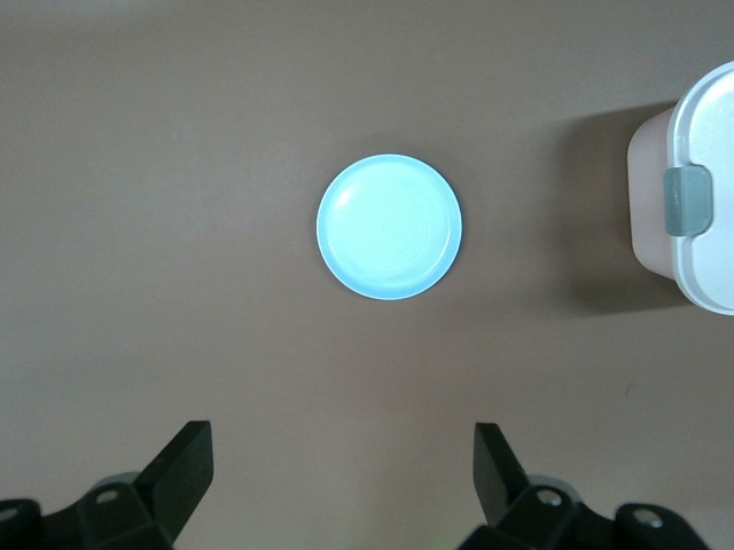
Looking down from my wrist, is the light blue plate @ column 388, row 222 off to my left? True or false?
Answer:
false
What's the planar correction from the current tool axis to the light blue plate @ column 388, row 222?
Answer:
32 millimetres to the right and 100 millimetres up
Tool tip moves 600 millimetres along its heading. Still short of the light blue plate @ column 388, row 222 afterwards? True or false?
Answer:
false
